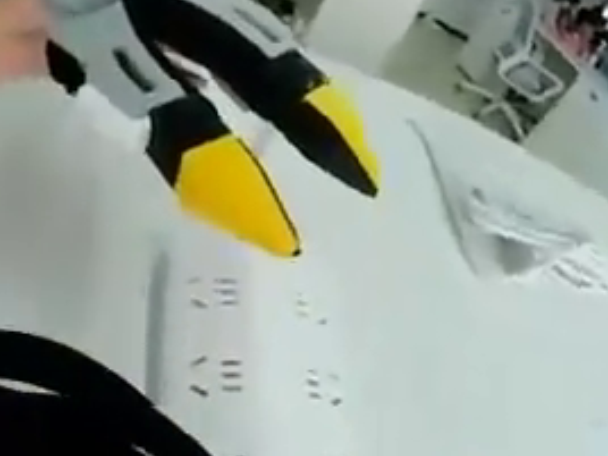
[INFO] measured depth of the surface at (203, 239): 25.7cm
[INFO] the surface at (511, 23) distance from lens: 296.0cm
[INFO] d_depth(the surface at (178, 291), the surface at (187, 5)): 3.7cm
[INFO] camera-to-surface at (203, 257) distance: 24.6cm
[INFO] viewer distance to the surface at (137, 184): 29.0cm
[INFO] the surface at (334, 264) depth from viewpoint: 31.7cm
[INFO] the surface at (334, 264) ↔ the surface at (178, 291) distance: 12.0cm
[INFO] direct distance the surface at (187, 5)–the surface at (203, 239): 12.4cm
